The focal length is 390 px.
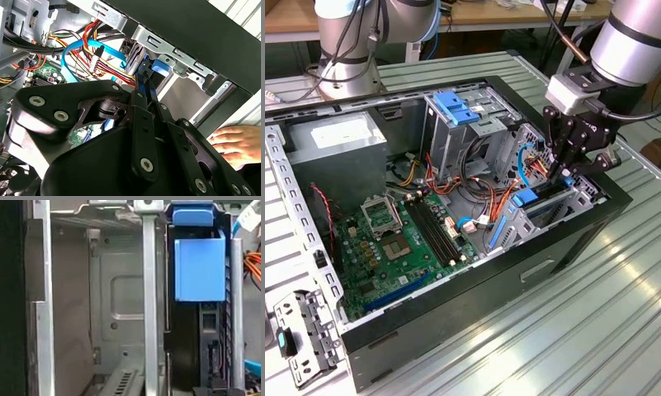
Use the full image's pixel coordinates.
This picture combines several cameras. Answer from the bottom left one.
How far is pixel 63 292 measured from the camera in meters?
0.257

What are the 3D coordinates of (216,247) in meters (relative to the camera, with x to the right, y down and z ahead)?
(0.036, -0.021, 0.158)

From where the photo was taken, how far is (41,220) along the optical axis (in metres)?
0.158

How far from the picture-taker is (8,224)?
0.153 m

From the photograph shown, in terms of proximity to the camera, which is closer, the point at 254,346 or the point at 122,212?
the point at 122,212

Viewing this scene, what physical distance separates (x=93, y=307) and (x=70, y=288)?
6.2 centimetres

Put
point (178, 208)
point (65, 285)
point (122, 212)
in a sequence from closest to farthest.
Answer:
point (178, 208)
point (122, 212)
point (65, 285)

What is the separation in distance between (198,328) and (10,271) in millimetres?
79

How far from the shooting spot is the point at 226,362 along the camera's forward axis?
172mm

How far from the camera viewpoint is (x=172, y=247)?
16.3 cm

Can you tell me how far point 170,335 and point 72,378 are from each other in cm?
11.3

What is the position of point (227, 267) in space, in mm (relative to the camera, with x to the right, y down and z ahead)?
(43, -14, 169)

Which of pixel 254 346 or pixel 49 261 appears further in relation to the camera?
pixel 254 346

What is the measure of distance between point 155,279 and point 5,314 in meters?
0.060

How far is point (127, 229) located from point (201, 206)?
0.531ft

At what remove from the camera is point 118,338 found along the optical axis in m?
0.332

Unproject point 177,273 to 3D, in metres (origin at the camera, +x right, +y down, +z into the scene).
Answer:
(0.019, -0.010, 0.161)

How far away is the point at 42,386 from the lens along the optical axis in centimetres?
16.6

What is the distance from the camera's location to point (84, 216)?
0.184 meters

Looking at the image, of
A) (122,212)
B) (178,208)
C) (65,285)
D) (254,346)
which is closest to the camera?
(178,208)

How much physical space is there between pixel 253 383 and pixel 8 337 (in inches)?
5.48

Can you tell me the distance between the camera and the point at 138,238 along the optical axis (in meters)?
0.317
